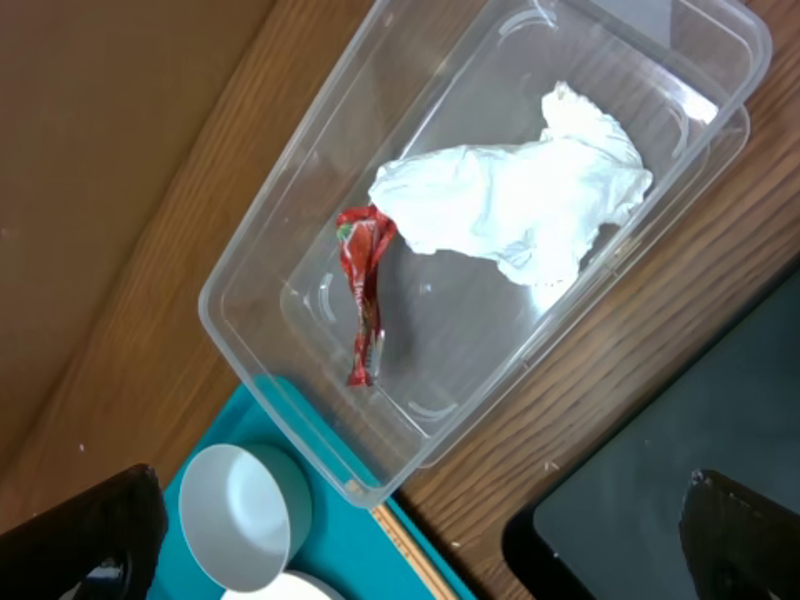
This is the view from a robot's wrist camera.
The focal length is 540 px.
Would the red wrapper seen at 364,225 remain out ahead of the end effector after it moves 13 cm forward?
Yes
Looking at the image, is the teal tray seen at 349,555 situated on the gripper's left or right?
Left
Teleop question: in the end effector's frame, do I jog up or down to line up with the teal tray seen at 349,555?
Down
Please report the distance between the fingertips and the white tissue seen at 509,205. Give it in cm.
~26.5 cm
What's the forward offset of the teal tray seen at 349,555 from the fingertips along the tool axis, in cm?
~24.4 cm
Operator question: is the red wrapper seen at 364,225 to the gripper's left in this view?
Yes
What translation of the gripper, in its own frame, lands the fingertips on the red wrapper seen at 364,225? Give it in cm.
4.3 cm to the left, 4.6 cm down, 31.2 cm forward
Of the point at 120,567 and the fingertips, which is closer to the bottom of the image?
The point at 120,567
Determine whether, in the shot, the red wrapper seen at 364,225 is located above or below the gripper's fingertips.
Above
